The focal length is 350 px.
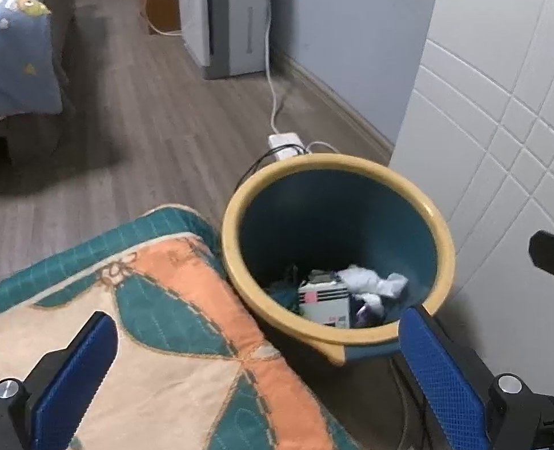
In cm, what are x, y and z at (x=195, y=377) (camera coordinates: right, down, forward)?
(-7.0, 13.4, 28.1)

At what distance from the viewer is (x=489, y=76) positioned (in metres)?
0.361

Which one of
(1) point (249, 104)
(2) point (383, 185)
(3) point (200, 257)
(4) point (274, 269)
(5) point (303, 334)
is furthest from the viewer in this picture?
(1) point (249, 104)

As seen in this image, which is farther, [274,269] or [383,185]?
[274,269]

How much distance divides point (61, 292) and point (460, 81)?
1.842 feet

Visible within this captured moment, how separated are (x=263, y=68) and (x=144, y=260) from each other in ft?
3.400

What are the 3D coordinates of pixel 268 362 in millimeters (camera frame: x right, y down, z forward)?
(-7, 123, 296)

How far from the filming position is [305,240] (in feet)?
1.765

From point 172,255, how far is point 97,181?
0.545m

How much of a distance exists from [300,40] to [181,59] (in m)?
0.524

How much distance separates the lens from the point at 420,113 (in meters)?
0.509

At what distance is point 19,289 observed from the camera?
30.6cm

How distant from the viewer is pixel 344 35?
2.720 ft

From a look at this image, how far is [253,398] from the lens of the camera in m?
0.272

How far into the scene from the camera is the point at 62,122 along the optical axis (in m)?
0.836

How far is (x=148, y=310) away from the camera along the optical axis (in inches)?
12.59

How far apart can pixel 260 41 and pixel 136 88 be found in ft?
1.518

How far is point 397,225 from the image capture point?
1.502 feet

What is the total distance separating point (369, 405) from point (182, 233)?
1.274 feet

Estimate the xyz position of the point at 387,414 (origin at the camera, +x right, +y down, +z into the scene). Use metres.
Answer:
(0.177, 0.300, 0.481)

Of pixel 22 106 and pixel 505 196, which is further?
pixel 22 106

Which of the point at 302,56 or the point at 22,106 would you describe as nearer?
the point at 22,106

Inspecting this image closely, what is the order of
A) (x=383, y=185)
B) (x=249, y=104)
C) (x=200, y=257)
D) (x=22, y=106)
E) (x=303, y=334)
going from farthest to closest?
(x=249, y=104)
(x=22, y=106)
(x=383, y=185)
(x=200, y=257)
(x=303, y=334)
